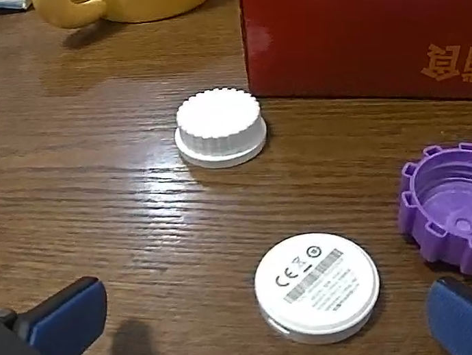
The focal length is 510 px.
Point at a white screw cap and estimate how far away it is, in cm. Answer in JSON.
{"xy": [222, 129], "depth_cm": 21.6}
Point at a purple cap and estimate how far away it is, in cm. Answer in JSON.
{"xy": [469, 210], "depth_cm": 18.1}
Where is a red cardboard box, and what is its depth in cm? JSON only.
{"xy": [321, 31], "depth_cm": 23.0}
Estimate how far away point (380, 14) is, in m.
0.22
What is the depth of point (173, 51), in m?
0.31
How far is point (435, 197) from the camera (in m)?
0.19
